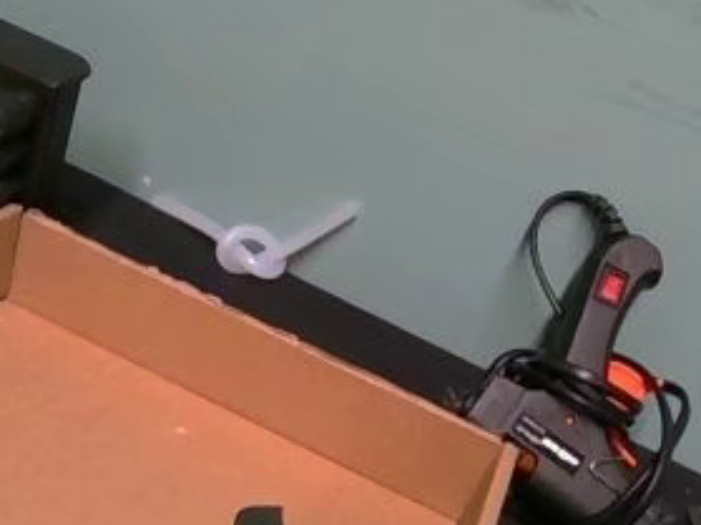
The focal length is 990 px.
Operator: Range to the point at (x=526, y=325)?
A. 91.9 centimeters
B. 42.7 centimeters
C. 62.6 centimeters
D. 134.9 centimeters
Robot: B
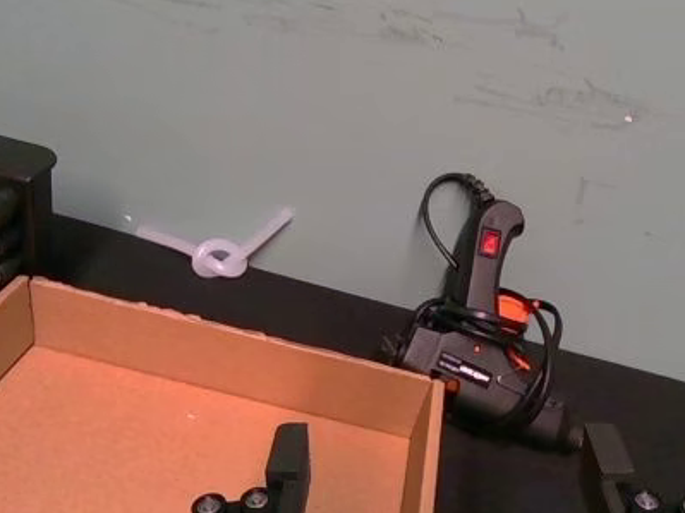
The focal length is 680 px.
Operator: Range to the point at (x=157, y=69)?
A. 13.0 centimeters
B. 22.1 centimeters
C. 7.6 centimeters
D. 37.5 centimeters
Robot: D
